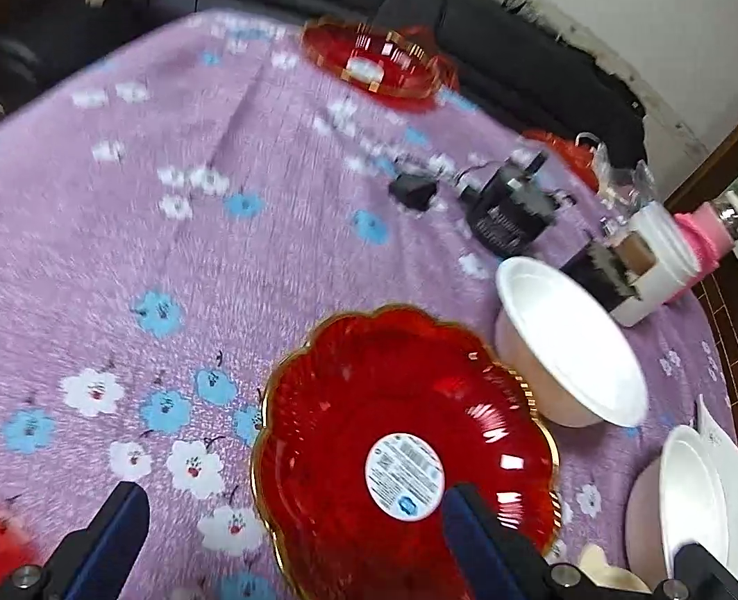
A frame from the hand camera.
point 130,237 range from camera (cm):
19.9
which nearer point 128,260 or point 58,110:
point 128,260
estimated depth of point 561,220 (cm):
42.9
